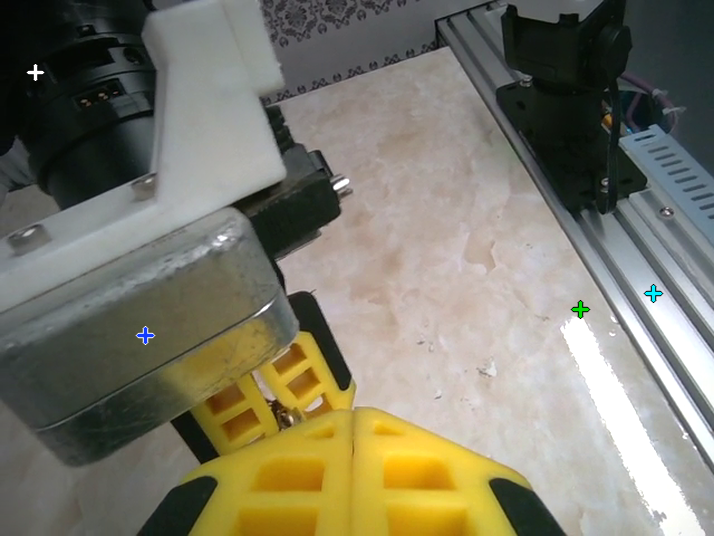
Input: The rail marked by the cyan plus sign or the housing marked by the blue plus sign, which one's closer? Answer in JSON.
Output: {"value": "housing"}
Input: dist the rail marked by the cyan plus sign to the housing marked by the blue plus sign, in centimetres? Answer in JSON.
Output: {"value_cm": 37.1}
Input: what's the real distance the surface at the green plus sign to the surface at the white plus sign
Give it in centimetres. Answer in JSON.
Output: {"value_cm": 35.2}
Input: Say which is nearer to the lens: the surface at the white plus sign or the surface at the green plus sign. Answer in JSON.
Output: {"value": "surface at the white plus sign"}
